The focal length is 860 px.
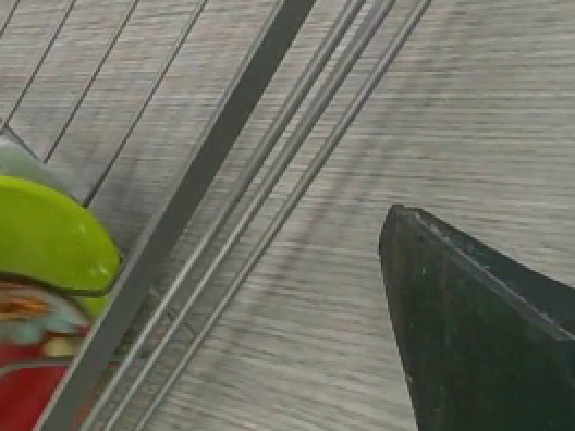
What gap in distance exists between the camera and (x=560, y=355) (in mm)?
93

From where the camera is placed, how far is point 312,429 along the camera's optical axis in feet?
0.93

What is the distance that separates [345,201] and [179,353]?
0.08 m

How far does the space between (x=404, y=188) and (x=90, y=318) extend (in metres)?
0.11

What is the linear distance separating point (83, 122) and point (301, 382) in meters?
0.14

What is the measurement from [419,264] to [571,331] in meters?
0.04

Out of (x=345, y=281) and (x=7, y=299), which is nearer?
(x=7, y=299)

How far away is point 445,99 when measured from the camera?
26.7 cm

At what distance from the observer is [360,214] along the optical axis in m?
0.28

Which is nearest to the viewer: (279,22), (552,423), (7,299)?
(552,423)

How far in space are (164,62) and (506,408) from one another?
0.24 meters

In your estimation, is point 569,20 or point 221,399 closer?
point 569,20

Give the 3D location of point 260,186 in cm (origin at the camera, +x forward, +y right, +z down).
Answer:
(27.7, -0.9, -1.0)

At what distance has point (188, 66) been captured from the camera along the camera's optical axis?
0.32 metres

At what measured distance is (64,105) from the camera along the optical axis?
350 millimetres

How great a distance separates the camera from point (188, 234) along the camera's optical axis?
1.031 feet

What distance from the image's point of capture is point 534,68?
0.26m

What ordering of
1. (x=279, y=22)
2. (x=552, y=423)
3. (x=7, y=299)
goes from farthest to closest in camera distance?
(x=7, y=299) > (x=279, y=22) > (x=552, y=423)

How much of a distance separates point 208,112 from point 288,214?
5.2 centimetres

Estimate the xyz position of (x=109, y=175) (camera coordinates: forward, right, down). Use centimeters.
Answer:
(33.4, -7.1, -1.6)

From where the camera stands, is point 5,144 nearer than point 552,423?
No

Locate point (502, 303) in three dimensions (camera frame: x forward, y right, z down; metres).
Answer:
(0.106, 0.024, 0.010)

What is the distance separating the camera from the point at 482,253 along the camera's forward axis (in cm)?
12.4
